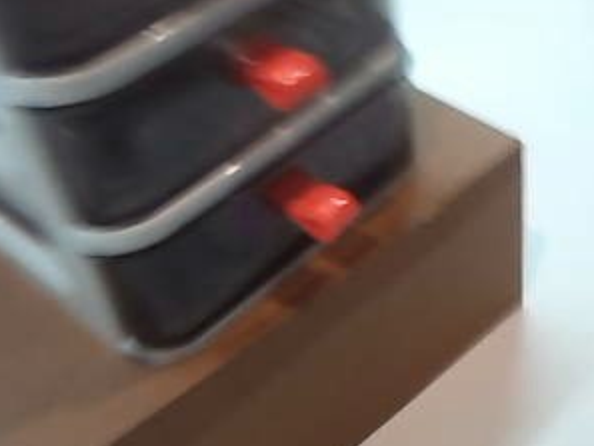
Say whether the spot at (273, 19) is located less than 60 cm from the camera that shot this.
yes
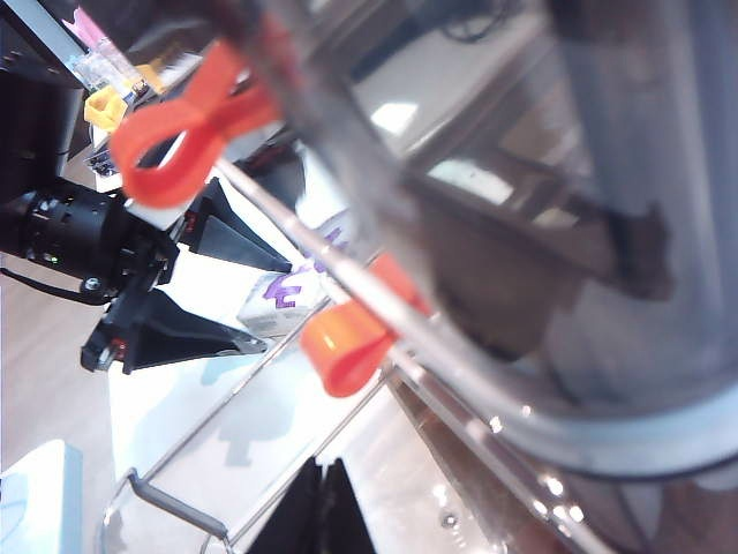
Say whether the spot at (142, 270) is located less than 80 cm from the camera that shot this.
yes
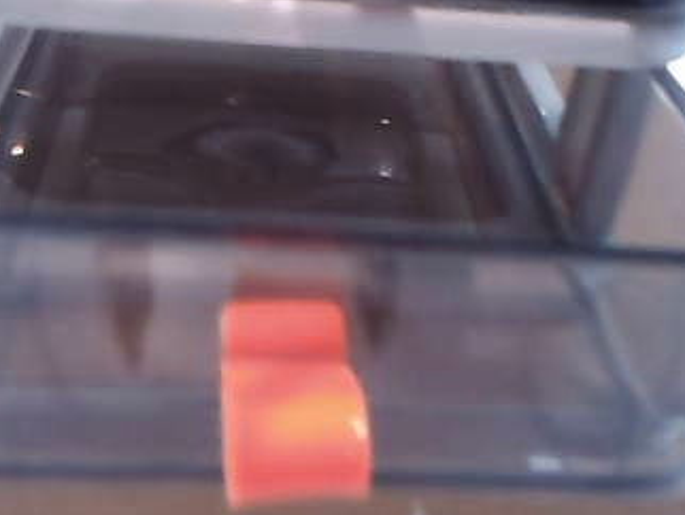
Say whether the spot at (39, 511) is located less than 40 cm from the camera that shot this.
yes
